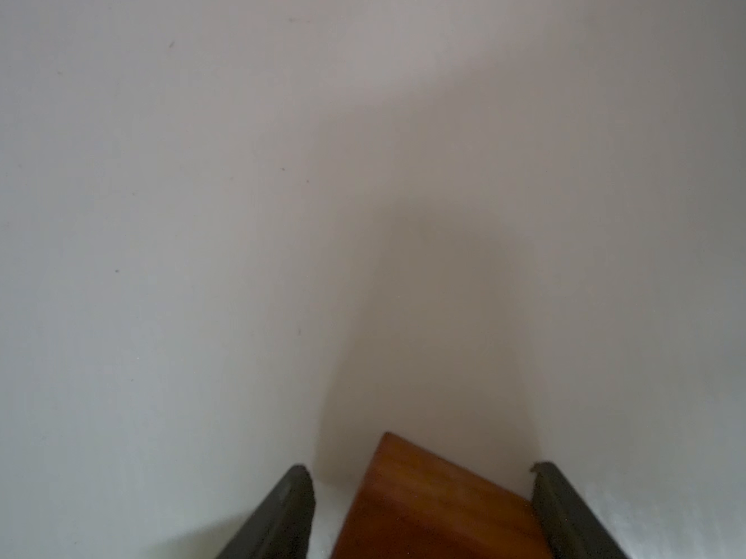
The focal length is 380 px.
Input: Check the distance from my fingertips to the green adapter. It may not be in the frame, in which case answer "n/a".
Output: n/a
